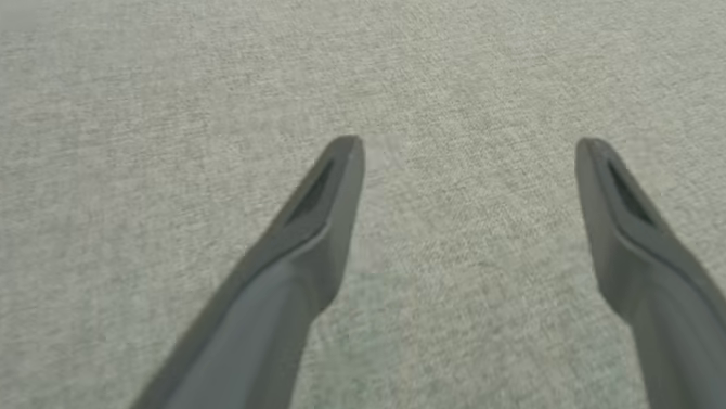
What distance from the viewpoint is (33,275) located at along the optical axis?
134mm

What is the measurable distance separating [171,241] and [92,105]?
0.063 metres

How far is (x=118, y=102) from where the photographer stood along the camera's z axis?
173 millimetres

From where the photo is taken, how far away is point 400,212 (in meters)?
0.145

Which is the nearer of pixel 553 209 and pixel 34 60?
pixel 553 209

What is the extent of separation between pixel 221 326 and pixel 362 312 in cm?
5.8

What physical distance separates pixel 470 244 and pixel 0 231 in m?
0.115

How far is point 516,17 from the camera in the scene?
0.709 ft

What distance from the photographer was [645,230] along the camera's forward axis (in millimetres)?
77

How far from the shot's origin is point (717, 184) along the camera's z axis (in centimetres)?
15.1

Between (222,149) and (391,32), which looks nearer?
(222,149)

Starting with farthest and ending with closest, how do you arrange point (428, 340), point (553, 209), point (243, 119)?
1. point (243, 119)
2. point (553, 209)
3. point (428, 340)

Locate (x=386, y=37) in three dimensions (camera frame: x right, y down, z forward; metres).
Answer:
(0.009, -0.066, 0.203)

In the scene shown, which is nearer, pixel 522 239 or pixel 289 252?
pixel 289 252

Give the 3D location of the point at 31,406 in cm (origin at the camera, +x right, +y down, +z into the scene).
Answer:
(-6.2, 3.8, 11.6)

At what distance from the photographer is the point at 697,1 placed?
0.235 meters

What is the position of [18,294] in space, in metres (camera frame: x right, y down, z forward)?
(-0.075, 0.019, 0.131)

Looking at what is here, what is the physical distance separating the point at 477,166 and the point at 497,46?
2.77 inches

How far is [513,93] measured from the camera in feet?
0.586

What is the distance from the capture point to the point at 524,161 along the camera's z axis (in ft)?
0.515

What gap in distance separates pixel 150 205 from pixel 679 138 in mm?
164

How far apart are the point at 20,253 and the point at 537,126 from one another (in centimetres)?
14.5

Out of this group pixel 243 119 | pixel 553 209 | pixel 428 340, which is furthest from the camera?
pixel 243 119
